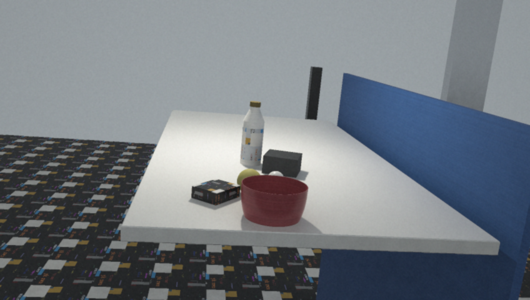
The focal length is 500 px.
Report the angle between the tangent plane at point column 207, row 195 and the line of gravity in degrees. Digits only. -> 0
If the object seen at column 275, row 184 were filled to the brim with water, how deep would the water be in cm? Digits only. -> 6.0
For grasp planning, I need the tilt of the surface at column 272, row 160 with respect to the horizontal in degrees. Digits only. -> 90
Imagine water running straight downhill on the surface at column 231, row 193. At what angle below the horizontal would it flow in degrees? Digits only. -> 90
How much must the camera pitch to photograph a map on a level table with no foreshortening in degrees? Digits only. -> 78
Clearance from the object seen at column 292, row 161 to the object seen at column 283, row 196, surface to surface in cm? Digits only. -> 24.6
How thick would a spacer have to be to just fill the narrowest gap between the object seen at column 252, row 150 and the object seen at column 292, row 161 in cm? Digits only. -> 2.0
